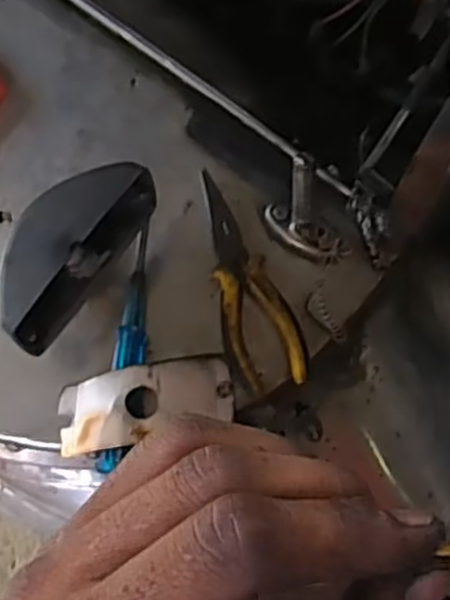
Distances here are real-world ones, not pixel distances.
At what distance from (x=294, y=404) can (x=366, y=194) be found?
0.565ft

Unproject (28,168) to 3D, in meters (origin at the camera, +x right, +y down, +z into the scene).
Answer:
(-0.149, -0.098, 0.573)

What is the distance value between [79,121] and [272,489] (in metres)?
0.475

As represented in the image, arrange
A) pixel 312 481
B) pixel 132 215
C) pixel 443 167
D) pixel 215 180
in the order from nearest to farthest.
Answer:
pixel 312 481 < pixel 443 167 < pixel 132 215 < pixel 215 180

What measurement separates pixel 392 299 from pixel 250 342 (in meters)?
0.226

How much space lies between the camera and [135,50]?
23.38 inches

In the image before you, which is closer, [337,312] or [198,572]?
[198,572]

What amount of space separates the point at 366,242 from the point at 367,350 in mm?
106

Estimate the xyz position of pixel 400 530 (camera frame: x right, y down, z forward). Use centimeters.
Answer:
(3.8, 5.0, 15.2)

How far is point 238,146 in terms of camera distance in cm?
57.2

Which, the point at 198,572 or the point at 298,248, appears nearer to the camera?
the point at 198,572

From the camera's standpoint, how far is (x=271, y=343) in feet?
1.755

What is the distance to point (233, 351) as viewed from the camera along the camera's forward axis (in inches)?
20.27

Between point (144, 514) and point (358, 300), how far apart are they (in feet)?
1.325

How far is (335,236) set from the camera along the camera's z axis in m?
0.557

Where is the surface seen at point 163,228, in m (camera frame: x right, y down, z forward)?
(-0.045, -0.052, 0.557)

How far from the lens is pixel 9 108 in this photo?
585mm

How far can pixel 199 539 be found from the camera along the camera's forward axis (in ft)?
0.465

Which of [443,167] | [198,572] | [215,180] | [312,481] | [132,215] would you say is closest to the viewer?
[198,572]

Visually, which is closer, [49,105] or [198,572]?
[198,572]

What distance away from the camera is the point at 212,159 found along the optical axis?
1.865ft

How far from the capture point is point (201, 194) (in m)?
0.560

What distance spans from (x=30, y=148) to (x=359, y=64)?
288mm
